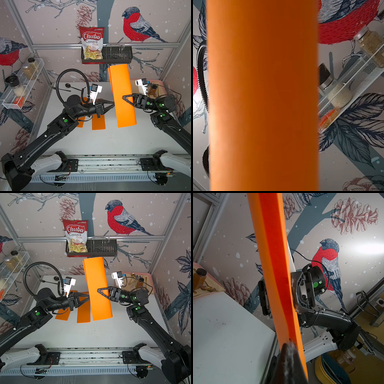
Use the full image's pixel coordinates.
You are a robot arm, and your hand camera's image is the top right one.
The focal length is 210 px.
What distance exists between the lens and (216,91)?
0.198 ft

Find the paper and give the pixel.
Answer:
(262,135)

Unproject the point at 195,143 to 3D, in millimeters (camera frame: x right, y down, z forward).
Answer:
(-361, 172, 774)

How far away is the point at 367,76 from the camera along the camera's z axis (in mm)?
672

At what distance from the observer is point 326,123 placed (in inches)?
26.03

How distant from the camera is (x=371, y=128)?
2.519 ft

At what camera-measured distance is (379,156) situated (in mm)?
770

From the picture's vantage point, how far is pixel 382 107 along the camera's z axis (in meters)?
0.76

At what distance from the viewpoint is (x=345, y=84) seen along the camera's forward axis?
2.141ft

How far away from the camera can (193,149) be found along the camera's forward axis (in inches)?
30.51

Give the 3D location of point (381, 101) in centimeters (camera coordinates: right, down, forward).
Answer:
(30.4, 2.4, 76.4)

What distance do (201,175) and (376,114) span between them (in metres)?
0.67
